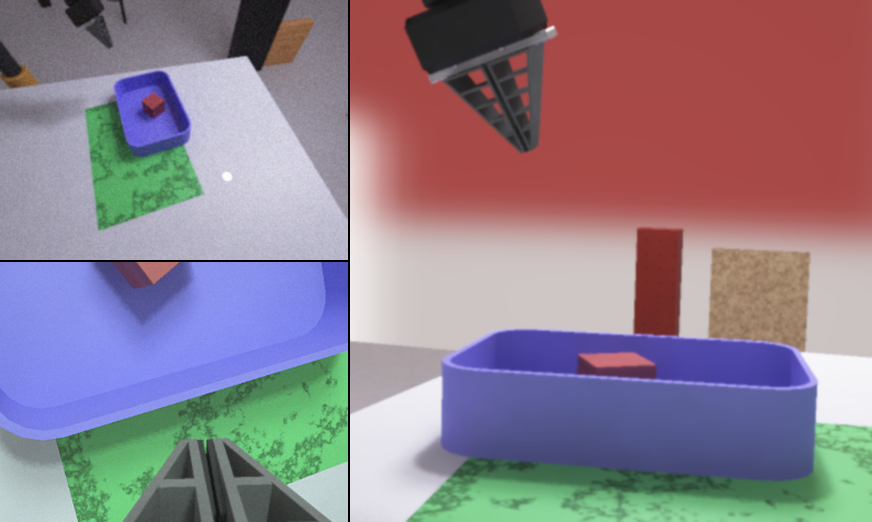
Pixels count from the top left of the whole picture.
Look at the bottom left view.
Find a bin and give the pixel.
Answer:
(201, 317)

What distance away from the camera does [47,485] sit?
29.7 cm

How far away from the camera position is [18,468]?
289 mm

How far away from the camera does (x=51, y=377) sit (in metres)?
0.282

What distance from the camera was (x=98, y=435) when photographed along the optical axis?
30.2 cm

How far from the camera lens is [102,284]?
28.2 centimetres

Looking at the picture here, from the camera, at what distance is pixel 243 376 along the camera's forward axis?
26.4 cm

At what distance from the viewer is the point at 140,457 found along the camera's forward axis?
0.316m
